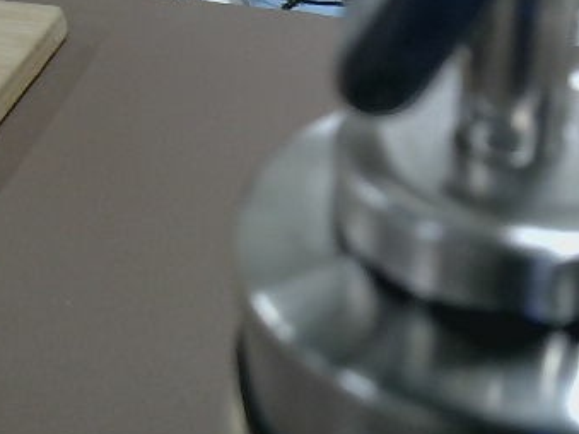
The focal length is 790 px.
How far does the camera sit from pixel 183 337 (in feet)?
0.94

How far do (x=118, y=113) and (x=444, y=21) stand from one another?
0.946ft

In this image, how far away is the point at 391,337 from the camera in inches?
6.64

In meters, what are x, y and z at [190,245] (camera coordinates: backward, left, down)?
(-0.325, 0.039, 0.012)

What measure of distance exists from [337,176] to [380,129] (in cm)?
1.6

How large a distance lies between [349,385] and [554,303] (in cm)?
4.7

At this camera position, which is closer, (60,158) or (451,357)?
(451,357)

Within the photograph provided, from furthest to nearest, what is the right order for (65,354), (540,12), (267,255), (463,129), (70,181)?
(70,181) → (65,354) → (267,255) → (463,129) → (540,12)

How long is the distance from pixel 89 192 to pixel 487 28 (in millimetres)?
228

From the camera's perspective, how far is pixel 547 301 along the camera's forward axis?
0.532 feet

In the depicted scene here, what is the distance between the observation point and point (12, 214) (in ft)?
1.12

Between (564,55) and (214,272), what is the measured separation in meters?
0.18

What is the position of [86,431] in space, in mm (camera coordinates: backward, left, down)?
(-258, 64, 68)

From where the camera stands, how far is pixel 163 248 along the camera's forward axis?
1.060 feet

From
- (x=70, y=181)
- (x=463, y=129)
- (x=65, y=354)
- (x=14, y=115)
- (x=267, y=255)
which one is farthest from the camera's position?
(x=14, y=115)

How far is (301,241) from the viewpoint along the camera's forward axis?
0.20 metres

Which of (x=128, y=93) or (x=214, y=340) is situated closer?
(x=214, y=340)

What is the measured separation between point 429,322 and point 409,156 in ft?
0.13

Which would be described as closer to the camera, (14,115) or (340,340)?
(340,340)

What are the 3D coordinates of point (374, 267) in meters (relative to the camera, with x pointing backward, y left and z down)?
(-0.176, -0.019, 0.011)

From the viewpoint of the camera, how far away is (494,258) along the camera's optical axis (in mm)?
161

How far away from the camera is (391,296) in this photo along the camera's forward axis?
0.571 ft

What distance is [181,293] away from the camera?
0.30 m
